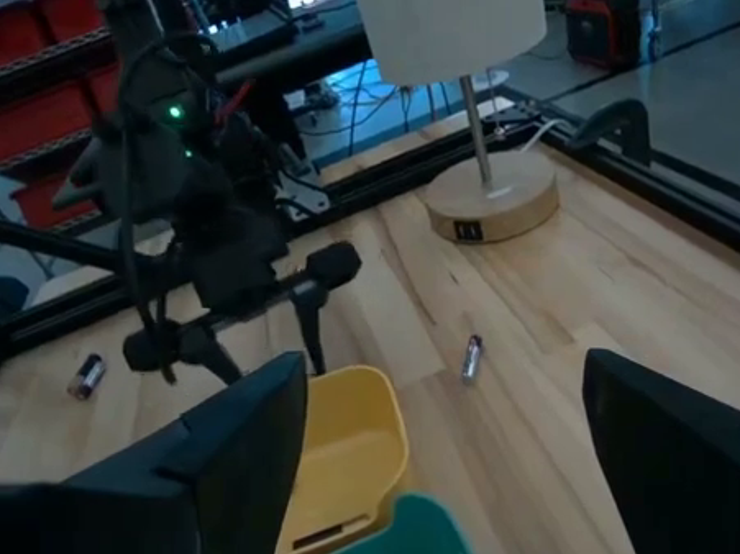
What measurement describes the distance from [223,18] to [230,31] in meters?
0.14

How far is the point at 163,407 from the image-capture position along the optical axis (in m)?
0.49

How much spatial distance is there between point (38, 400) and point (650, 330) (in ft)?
1.91

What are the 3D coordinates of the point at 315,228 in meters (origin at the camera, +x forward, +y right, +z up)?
(0.671, -0.067, 0.060)

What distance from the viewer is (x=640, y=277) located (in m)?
0.43

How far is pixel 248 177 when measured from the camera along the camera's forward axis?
62.0 centimetres

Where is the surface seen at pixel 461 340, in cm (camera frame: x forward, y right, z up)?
(43.7, 7.5, -5.2)

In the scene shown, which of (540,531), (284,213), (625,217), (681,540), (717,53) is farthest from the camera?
(717,53)

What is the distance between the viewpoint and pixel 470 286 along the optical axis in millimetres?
487

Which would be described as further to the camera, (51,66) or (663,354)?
(51,66)

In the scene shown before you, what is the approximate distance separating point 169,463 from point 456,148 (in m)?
0.67

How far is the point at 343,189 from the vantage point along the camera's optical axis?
69.5cm

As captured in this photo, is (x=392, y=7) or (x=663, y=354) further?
(x=392, y=7)

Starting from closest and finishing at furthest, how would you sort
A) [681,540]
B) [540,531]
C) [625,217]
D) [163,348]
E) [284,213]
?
[681,540], [540,531], [163,348], [625,217], [284,213]

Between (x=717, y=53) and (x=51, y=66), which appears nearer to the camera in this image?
(x=51, y=66)

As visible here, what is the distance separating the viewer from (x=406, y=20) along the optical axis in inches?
16.56

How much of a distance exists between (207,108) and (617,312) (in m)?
0.35

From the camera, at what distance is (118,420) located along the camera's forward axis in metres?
0.49

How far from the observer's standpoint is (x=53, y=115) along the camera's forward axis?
232.2 centimetres

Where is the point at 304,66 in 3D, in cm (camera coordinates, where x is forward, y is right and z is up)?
(90.8, -11.0, 35.7)

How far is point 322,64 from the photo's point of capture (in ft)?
2.99

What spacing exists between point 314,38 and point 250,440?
95.1cm

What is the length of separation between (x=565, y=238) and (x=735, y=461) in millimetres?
463
